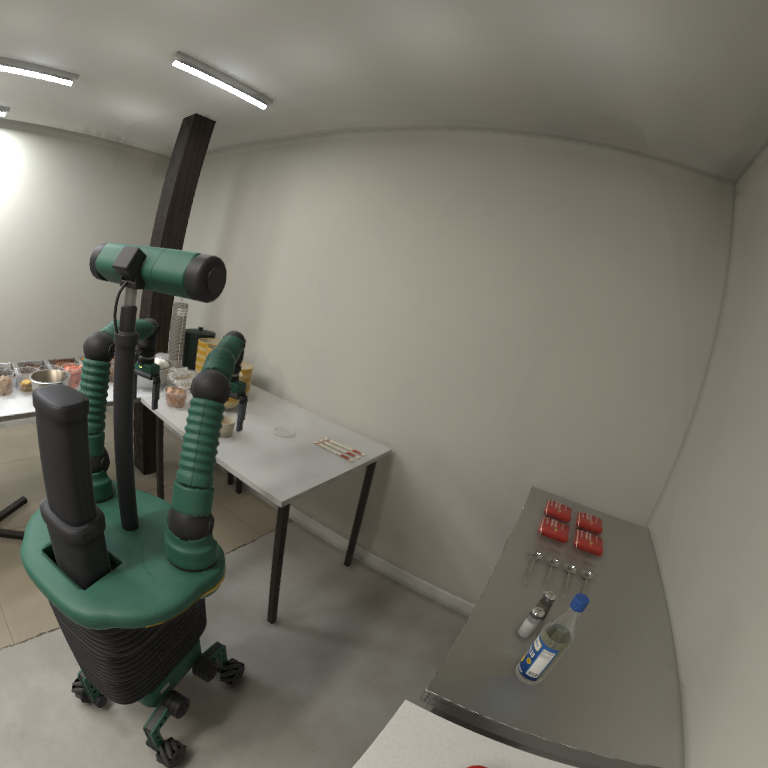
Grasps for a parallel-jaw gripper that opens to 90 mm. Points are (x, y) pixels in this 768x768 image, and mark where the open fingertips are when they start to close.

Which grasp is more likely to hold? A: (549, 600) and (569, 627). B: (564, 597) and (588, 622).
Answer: B

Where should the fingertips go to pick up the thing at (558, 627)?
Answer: [[562, 598], [582, 624]]

